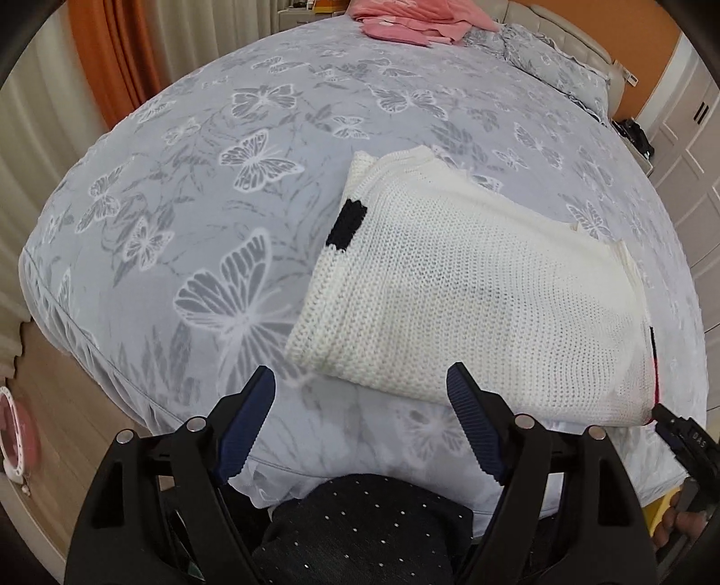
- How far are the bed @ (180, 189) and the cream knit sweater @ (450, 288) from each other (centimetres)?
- 31.6cm
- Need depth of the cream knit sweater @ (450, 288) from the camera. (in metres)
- 0.213m
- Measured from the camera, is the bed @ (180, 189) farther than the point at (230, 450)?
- yes
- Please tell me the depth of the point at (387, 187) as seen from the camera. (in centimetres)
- 24.9cm
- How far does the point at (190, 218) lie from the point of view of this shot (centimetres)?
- 25.0cm
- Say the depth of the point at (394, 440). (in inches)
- 7.4in
